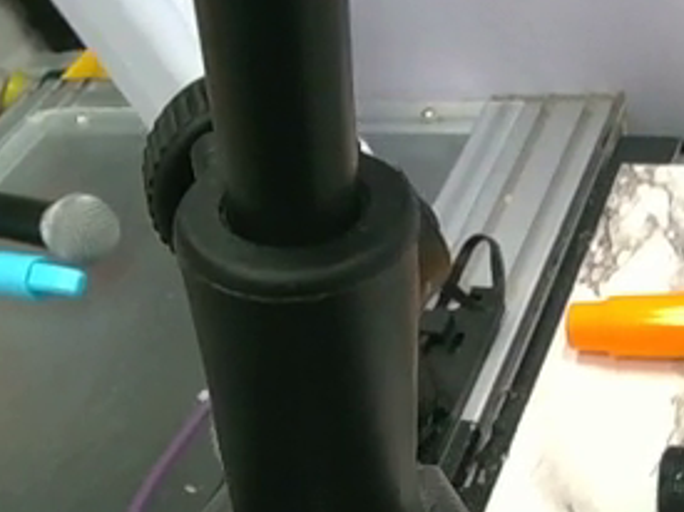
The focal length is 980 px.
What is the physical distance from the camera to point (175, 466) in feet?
1.75

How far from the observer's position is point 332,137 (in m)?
0.07

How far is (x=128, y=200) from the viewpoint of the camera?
76.9 cm

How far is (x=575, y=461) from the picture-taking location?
1.493 feet

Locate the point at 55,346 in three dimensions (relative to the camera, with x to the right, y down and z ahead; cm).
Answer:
(-19.0, 6.1, 65.7)

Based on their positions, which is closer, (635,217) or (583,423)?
(583,423)

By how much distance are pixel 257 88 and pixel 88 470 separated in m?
0.53

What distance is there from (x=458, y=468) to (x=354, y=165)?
42.3cm

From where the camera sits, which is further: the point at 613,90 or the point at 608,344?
the point at 613,90

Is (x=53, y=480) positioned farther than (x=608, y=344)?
Yes

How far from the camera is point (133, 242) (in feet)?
2.36

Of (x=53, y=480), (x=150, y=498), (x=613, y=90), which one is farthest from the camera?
(x=613, y=90)

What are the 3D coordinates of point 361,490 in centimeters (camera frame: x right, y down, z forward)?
(0.2, 2.0, 8.2)

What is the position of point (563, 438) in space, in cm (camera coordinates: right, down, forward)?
(10.8, 8.9, 46.7)

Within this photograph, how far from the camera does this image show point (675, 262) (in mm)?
532

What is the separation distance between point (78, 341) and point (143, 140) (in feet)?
0.78

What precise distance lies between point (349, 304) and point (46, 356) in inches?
24.23

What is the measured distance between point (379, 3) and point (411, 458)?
64.0cm

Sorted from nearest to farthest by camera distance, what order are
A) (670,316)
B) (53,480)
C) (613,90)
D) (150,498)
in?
(670,316) → (150,498) → (53,480) → (613,90)

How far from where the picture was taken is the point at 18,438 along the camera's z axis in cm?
59.9

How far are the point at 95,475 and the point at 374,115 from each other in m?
0.34

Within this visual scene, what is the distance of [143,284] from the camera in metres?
0.68

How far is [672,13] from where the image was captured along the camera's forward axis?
60.4 cm
